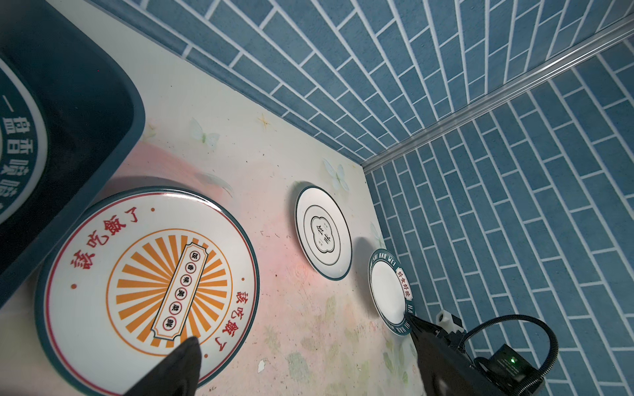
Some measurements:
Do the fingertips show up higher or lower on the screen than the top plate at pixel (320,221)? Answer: Lower.
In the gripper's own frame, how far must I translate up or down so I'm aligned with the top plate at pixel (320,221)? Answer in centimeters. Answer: 12.8 cm down.
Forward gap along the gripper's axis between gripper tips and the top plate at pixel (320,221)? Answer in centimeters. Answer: 34.3 cm.
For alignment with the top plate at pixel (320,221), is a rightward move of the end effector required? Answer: yes
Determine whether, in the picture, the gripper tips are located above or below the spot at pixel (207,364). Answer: Above.
